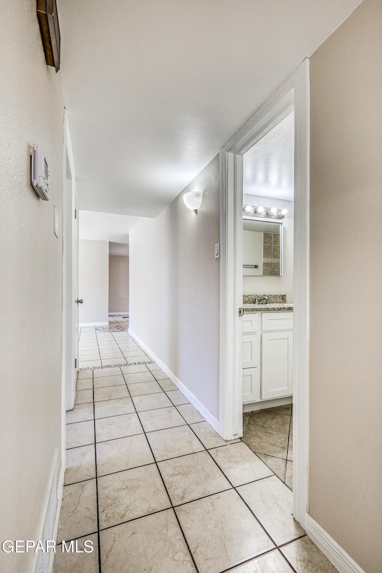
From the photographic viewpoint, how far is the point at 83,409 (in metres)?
2.42

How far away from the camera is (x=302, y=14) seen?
3.32ft

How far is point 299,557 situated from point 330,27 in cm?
211

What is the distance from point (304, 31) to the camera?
108cm

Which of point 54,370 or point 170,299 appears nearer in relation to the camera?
point 54,370

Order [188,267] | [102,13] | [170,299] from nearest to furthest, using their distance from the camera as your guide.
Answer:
[102,13]
[188,267]
[170,299]

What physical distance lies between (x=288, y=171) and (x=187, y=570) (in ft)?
9.14

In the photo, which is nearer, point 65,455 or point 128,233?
point 65,455

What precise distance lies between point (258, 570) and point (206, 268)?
1738 mm

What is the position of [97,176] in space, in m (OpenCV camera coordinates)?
(-0.87, -1.02, 2.53)

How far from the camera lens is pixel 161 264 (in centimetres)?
359

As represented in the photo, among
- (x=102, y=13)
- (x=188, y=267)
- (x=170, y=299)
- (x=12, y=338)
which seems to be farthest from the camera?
(x=170, y=299)

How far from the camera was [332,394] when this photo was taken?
3.59 feet

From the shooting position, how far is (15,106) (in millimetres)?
575

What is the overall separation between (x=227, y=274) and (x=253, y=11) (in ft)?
4.34

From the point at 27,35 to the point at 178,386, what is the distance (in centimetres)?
280

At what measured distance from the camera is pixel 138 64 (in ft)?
4.10

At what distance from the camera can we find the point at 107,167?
233 centimetres

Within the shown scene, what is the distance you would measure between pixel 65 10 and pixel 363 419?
72.9 inches

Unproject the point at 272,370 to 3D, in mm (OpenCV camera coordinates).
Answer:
(727, 754, 2422)

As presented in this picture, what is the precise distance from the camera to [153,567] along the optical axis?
3.50 feet

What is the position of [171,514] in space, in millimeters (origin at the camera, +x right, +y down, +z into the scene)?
(-94, 1102, 1313)
